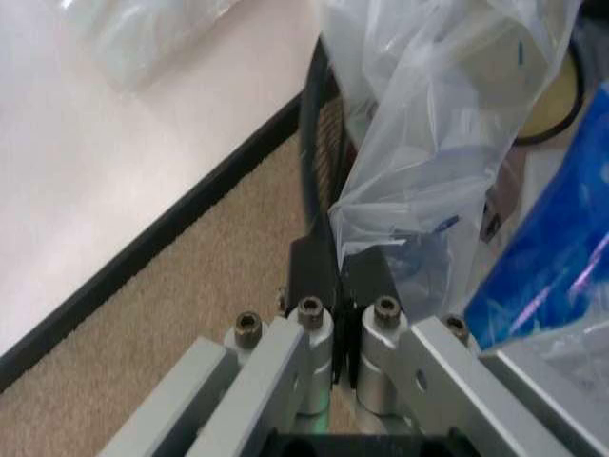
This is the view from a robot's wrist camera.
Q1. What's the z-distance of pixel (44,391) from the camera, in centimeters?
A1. 47.9

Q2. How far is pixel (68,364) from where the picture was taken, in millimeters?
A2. 486

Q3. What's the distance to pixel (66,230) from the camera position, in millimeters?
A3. 389

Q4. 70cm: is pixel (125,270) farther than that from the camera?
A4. No.

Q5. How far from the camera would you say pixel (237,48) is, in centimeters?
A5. 37.9

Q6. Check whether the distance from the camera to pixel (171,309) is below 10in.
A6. No.

